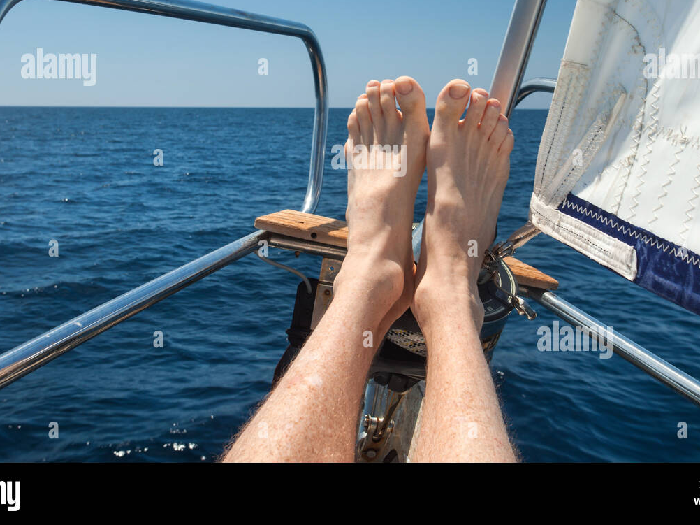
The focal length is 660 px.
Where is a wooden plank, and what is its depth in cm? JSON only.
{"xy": [340, 240], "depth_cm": 73.9}
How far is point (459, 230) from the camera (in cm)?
71.3
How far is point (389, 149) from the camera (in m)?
0.805
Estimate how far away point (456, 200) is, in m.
0.745
